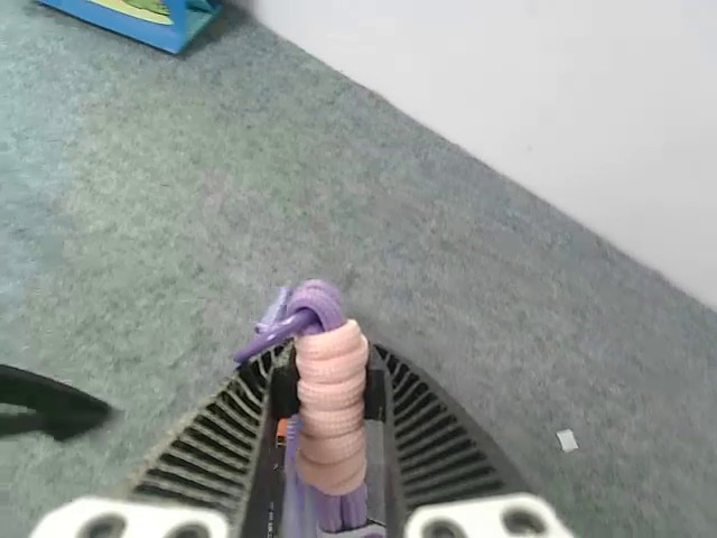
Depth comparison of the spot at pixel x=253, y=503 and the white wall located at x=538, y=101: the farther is the white wall located at x=538, y=101.
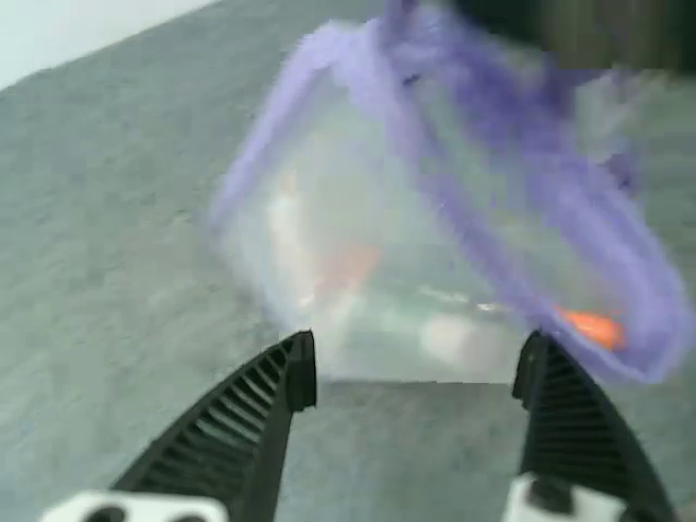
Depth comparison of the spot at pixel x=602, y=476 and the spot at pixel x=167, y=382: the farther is the spot at pixel x=167, y=382.
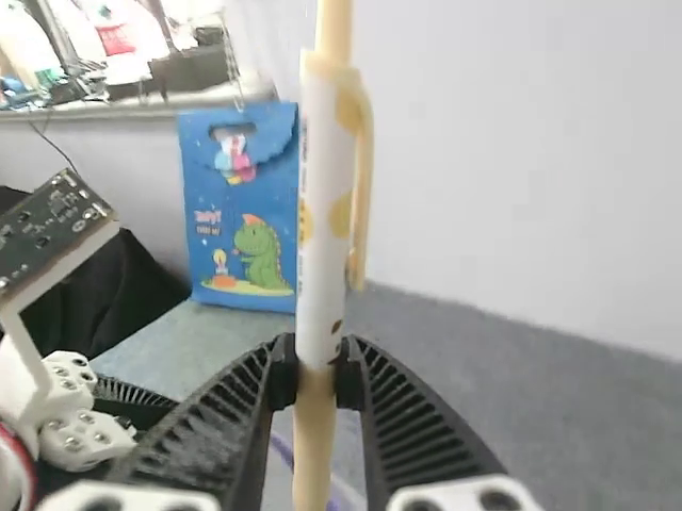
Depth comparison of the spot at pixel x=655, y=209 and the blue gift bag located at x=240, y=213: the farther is the blue gift bag located at x=240, y=213.
